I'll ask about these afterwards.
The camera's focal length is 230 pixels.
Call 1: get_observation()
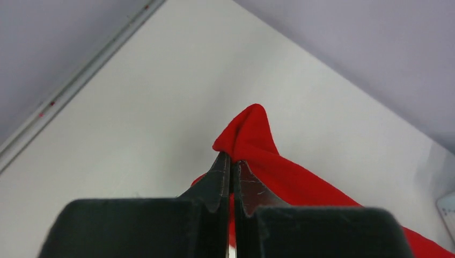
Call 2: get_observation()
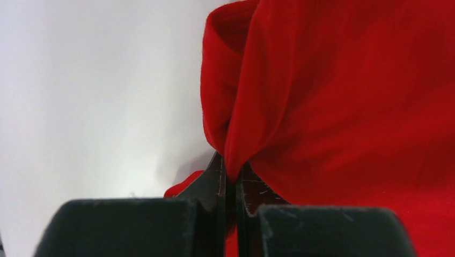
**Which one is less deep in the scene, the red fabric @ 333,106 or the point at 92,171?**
the red fabric @ 333,106

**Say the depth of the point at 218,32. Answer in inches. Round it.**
approx. 5 inches

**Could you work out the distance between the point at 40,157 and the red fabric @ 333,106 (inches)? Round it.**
approx. 11 inches

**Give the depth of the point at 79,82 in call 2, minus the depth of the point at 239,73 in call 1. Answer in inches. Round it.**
-14 inches

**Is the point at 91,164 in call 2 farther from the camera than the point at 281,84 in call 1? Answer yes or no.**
no

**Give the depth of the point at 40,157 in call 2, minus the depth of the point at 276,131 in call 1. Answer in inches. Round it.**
-11 inches

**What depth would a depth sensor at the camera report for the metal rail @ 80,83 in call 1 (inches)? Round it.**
approx. 18 inches

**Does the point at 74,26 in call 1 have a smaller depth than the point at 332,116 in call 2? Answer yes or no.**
no

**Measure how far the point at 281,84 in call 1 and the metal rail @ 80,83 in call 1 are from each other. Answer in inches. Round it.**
approx. 17 inches

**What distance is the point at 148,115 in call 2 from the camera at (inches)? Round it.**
approx. 7 inches

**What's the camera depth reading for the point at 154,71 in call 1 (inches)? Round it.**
approx. 19 inches

